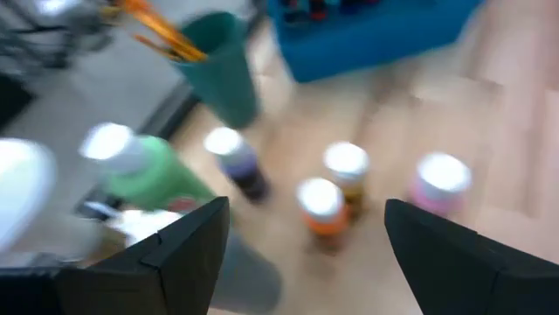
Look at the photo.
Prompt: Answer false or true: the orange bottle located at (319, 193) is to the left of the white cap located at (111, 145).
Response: false

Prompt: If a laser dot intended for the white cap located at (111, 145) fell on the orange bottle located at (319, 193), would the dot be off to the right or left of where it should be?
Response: right

